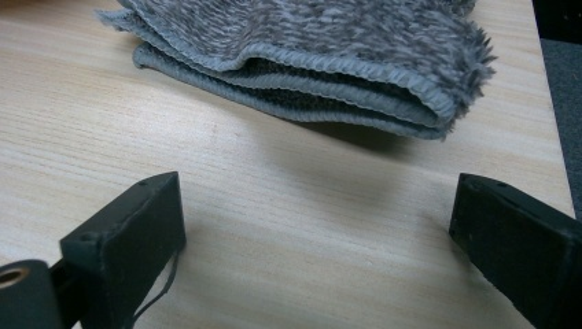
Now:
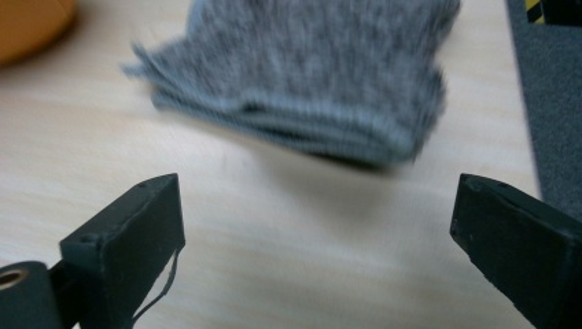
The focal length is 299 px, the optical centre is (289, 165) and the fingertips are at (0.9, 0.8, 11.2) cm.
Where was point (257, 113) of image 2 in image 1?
[258, 72]
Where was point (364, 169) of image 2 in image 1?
[375, 150]
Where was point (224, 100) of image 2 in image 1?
[218, 57]
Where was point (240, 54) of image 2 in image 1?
[239, 7]
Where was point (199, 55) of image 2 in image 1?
[191, 3]
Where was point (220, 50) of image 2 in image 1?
[215, 1]
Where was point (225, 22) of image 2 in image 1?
out of view
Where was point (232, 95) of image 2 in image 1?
[229, 51]
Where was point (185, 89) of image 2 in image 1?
[173, 42]
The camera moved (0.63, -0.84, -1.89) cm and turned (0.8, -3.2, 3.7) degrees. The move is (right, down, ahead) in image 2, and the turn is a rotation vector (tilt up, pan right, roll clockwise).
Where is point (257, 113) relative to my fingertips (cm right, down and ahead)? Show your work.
In image 1: (258, 72)
Lens distortion: small
Corrected for the turn = (258, 72) rotated by (-0.8, 3.2, -3.7) degrees = (269, 79)
Disparity in y = 79 - 113 = -34 px
Pixels from centre = 79 - 165 = -86 px
Depth = (focal length * move down - pixels from centre * move ahead) / disparity = (299 * (-0.84) - (-86) * (-1.89)) / (-34) = (-251.16 - 162.54) / (-34) = -413.7 / (-34) = 12.2 cm
Right of the camera = (x - centre x) * depth / focal length = (257 - 289) * 12.2 / 299 = -1.3 cm
Down from the camera = (y - centre y) * depth / focal length = (113 - 165) * 12.2 / 299 = -2.1 cm
From the fingertips = (right, down, depth) - fingertips = (-1.3, -2.1, 12.2) - (0.9, 0.8, 11.2) = (-2.2, -2.9, 1.0) cm
Is that point where the fingertips would close? no
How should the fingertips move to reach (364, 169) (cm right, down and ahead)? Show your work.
In image 1: (375, 150)
Lens distortion: small
Corrected for the turn = (375, 150) rotated by (-0.8, 3.2, -3.7) degrees = (392, 148)
Disparity in x = 392 - 364 = 28 px
Pixels from centre = 392 - 289 = 103 px
Depth = (focal length * move right - pixels from centre * move ahead) / disparity = (299 * 0.63 - 103 * (-1.89)) / 28 = (188.37 - (-194.67)) / 28 = 383.04 / 28 = 13.7 cm
Right of the camera = (x - centre x) * depth / focal length = (364 - 289) * 13.7 / 299 = 3.4 cm
Down from the camera = (y - centre y) * depth / focal length = (169 - 165) * 13.7 / 299 = 0.2 cm
From the fingertips = (right, down, depth) - fingertips = (3.4, 0.2, 13.7) - (0.9, 0.8, 11.2) = (2.5, -0.6, 2.5) cm
Is that point where the fingertips would close? no
